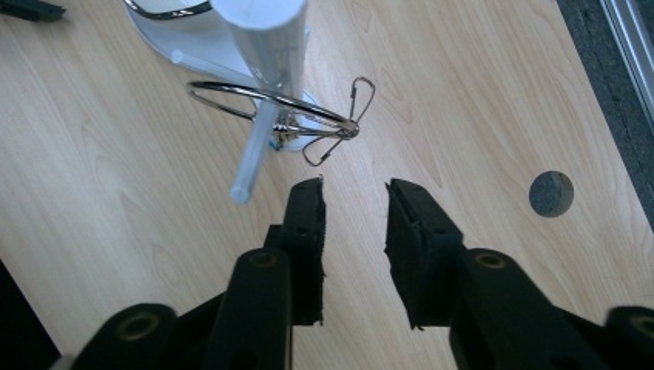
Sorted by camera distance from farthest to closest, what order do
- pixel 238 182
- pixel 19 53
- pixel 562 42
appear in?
pixel 562 42, pixel 19 53, pixel 238 182

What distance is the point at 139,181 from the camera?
1.035ft

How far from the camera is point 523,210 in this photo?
351 millimetres

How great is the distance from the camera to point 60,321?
0.318m

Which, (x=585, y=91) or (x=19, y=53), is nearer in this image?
(x=19, y=53)

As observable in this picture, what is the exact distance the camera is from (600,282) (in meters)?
0.365

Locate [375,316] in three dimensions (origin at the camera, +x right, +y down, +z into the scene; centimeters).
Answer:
(5.1, 13.7, 34.5)

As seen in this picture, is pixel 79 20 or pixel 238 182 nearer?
pixel 238 182

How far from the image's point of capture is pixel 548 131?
34.6cm

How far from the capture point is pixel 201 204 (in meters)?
0.321

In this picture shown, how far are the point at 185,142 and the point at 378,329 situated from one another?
26.8 cm

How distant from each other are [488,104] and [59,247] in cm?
43.9

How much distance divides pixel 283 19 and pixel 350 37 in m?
0.280

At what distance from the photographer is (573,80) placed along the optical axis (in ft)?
1.129

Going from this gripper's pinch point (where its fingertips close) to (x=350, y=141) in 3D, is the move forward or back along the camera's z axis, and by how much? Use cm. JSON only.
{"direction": "forward", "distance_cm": 21.7}

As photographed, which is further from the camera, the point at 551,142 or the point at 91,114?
the point at 551,142

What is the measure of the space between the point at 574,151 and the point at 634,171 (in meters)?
0.981

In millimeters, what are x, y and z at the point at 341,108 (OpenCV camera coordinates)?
(15, -74, 327)

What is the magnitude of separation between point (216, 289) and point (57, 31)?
27.8 centimetres

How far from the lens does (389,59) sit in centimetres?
32.7

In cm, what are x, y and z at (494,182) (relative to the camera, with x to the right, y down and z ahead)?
(17.3, -0.2, 34.5)

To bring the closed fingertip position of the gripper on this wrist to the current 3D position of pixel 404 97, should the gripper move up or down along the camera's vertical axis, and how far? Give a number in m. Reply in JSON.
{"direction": "up", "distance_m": 0.092}

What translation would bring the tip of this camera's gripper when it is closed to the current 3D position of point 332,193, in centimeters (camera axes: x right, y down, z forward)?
(-0.3, 0.2, 21.9)

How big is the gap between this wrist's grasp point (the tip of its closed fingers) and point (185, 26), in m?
0.219

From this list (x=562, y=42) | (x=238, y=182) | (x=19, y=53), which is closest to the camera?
(x=238, y=182)

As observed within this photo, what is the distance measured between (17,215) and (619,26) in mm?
1408

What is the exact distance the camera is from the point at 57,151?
1.010 ft
